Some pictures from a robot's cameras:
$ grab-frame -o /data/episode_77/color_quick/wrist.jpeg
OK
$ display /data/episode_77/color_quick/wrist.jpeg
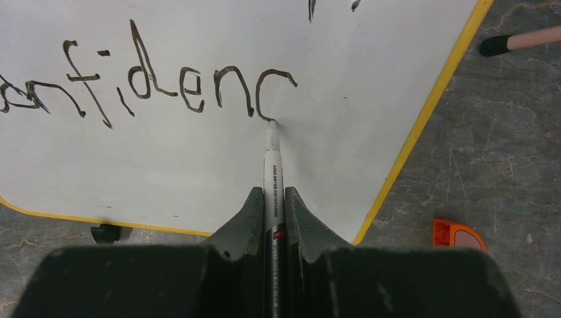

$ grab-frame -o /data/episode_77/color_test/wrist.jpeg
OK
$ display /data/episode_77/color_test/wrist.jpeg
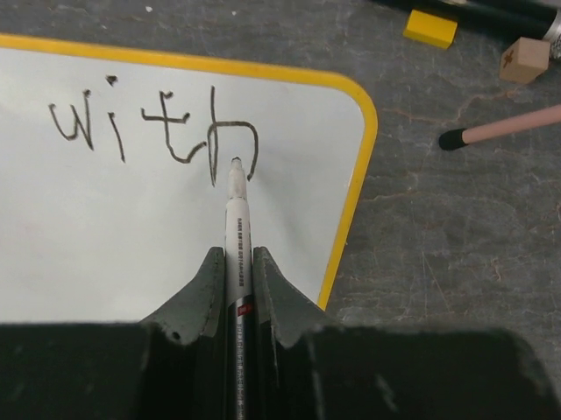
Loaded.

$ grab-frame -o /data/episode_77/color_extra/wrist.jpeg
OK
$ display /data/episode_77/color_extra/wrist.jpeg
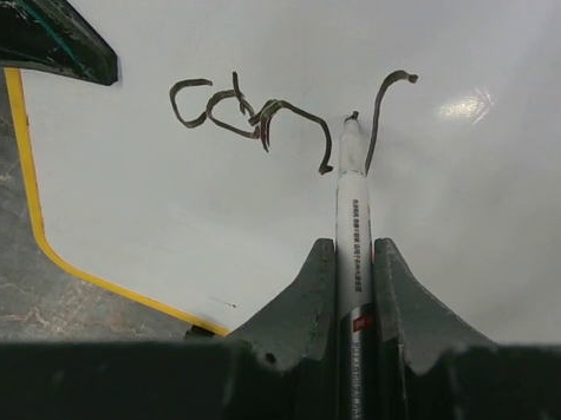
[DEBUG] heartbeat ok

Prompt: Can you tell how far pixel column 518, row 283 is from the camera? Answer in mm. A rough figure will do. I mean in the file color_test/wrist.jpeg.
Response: 385

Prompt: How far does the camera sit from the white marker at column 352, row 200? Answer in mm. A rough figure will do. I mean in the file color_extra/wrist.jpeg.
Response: 146

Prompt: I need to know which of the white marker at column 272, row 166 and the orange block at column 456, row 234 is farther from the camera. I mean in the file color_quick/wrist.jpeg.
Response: orange block

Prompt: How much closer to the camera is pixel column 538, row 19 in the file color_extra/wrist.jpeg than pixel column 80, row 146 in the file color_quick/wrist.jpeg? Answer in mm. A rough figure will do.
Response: 79

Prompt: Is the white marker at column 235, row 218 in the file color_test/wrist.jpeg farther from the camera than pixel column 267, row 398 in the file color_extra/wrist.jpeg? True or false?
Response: True

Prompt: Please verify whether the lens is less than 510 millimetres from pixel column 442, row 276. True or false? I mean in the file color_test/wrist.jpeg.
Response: True

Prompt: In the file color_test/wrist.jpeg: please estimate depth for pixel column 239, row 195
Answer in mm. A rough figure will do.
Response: 157

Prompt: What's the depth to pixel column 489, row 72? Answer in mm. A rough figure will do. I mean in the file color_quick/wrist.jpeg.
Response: 319

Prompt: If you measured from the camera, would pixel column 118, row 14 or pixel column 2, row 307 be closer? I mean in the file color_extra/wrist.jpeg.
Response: pixel column 118, row 14

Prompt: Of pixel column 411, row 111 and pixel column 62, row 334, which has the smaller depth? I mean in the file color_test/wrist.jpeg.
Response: pixel column 62, row 334

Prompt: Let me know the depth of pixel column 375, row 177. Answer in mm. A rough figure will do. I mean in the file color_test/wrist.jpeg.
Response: 397

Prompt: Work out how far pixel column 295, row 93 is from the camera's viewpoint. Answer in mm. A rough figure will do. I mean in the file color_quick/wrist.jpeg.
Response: 164

